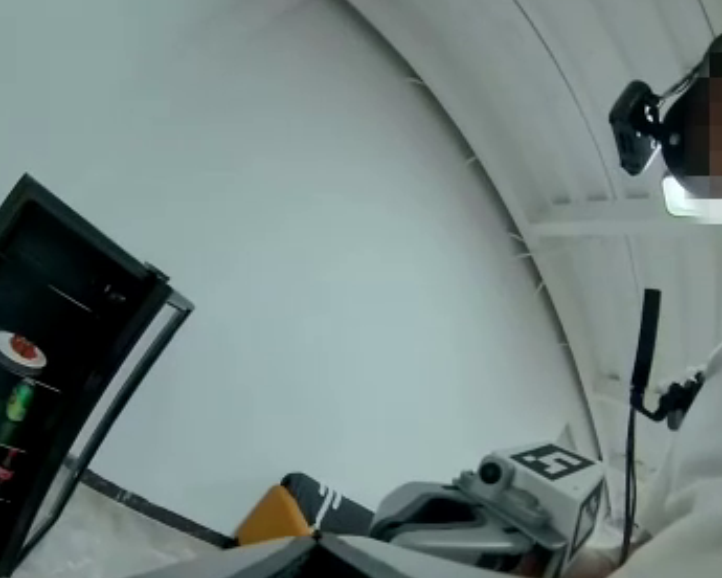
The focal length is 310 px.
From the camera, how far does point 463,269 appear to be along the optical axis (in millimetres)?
1977

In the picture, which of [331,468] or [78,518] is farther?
[331,468]

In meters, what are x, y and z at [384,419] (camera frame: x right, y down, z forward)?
(0.146, 0.740, 1.707)

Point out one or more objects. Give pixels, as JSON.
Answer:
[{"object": "plate", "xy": [19, 350]}]

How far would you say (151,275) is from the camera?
0.645 metres

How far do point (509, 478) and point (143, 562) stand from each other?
4.819 feet

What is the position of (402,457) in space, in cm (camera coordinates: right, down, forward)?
(29.0, 104.0, 179.4)

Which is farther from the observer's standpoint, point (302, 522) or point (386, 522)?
point (302, 522)

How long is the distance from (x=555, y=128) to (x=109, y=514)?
3118 mm

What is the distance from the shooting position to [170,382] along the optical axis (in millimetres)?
1149

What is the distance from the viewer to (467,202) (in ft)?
6.521

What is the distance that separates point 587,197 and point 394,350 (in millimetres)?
1632

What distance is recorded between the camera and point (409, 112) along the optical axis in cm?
175.2

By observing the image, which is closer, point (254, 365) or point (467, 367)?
point (254, 365)

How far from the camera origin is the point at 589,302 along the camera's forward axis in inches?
94.52

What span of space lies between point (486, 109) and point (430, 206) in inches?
30.14

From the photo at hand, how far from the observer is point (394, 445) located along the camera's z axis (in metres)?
1.754

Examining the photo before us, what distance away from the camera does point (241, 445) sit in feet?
4.258
